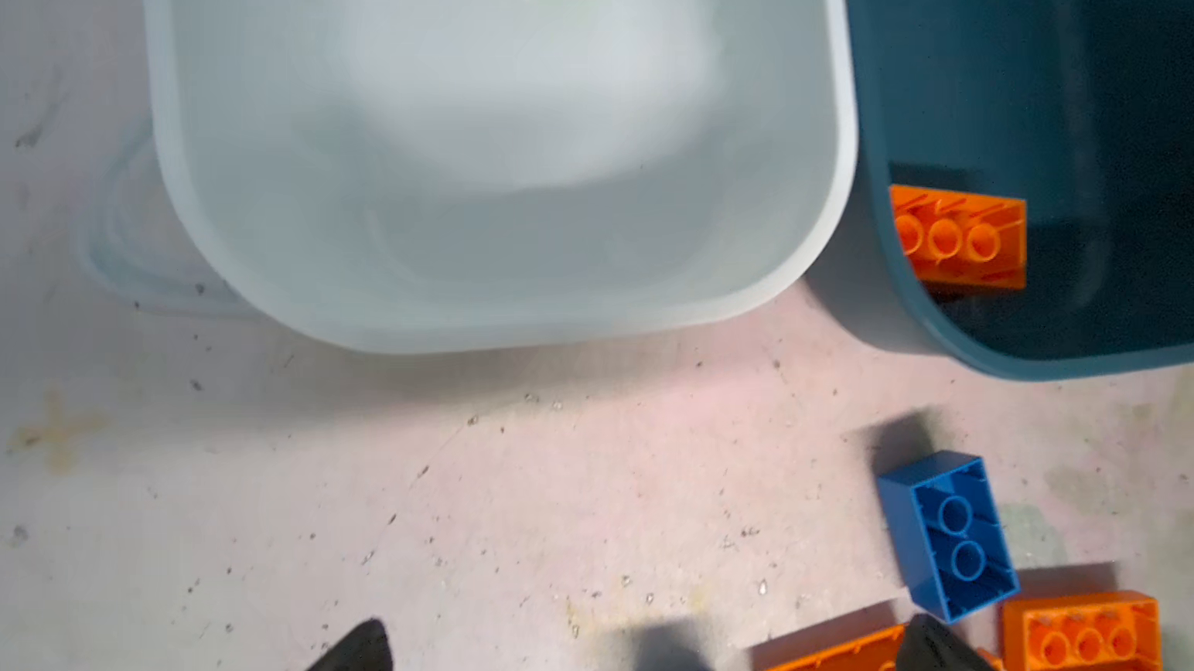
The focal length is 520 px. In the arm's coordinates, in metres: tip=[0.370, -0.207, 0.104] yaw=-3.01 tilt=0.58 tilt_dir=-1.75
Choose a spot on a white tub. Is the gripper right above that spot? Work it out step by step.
White tub: at (482, 154)
Where the gripper would land: (584, 512)
Offset right in the image ~ -0.038 m
Offset up in the image ~ 0.119 m
Image right, in the arm's axes = (cos(yaw), sin(yaw)) = (cos(-3.01), sin(-3.01)) = (-0.991, -0.131)
Image up, in the arm's axes = (-sin(yaw), cos(yaw)) = (0.131, -0.991)
Move = offset right * image right + offset up * image up = -0.038 * (-0.991, -0.131) + 0.119 * (0.131, -0.991) = (0.053, -0.113) m
Goal = tip + move = (0.370, -0.207) + (0.053, -0.113) = (0.423, -0.320) m
Length of the move = sqrt(0.053**2 + (-0.113)**2) = 0.125 m
Lined up (within 0.02 m)? 0.125 >= 0.02, so no
